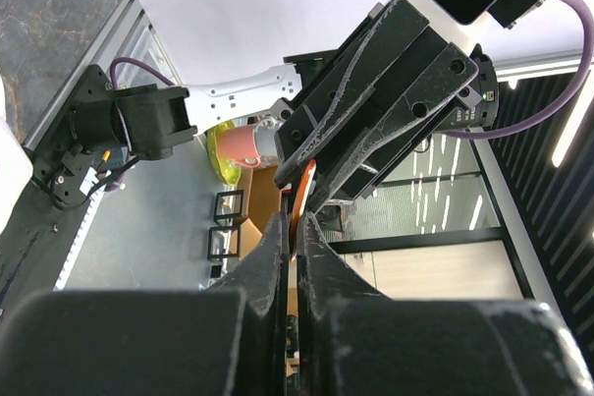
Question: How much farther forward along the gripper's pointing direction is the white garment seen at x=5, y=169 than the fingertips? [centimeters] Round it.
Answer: I'd say 15 cm.

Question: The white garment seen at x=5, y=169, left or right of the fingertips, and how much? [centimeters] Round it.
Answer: Estimate: 28 cm to the left.

